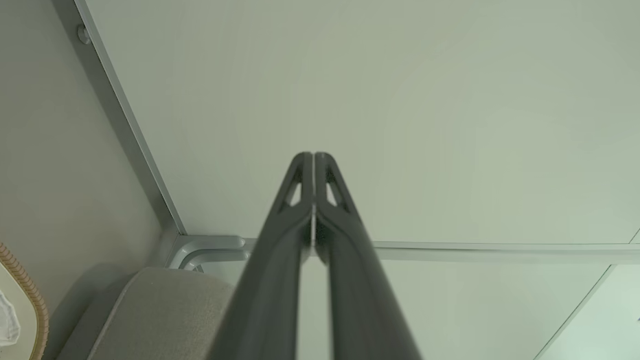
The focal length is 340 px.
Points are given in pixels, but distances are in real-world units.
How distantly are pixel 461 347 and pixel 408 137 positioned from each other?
2.715ft

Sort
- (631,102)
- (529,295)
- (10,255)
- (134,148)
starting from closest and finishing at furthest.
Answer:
1. (10,255)
2. (631,102)
3. (134,148)
4. (529,295)

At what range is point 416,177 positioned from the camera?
70.9cm

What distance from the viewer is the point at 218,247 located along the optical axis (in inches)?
36.07

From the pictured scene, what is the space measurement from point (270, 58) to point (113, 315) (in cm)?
53.3

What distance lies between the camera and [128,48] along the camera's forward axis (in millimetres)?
552

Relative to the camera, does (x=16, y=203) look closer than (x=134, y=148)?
Yes

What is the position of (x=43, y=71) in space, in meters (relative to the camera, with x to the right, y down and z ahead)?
(-0.467, -0.182, 0.517)

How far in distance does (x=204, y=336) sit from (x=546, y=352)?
3.526ft

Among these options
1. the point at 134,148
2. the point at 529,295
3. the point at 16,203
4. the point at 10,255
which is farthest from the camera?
the point at 529,295

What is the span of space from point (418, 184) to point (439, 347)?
69.0cm

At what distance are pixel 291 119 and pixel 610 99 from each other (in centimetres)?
54.3

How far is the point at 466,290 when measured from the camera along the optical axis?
0.919 m

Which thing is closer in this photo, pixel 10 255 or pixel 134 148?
pixel 10 255

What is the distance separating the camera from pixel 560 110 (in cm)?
57.3

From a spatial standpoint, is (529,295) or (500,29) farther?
(529,295)

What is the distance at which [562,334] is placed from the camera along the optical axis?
1024 millimetres

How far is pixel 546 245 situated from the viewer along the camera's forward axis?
0.815 meters

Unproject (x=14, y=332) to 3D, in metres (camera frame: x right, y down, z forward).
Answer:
(-0.361, 0.183, 0.384)

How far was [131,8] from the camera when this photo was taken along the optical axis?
0.506m

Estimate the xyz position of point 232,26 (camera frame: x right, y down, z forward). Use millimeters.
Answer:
(-143, -252, 521)

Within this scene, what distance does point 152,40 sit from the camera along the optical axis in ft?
1.778

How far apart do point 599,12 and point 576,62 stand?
3.04 inches
